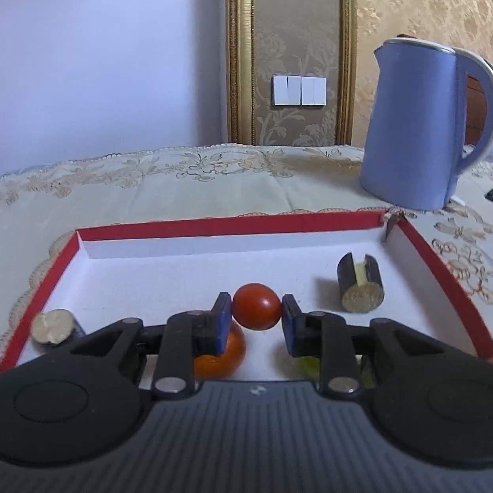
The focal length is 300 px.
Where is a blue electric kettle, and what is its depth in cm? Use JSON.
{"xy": [414, 161], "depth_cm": 33.4}
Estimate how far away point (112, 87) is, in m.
0.70
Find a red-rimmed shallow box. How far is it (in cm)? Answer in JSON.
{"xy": [154, 270], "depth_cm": 24.5}
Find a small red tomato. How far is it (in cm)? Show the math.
Pixel: (256, 308)
Edge pixels: (256, 283), (256, 330)
Size in the image = 330 - 283 = 47 px
Physical size ≈ 2.3 cm
Distance from the camera = focal length * physical size / size in the image = 300 * 2.3 / 47 = 14.7 cm
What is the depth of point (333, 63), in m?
0.78
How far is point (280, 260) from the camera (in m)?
0.26
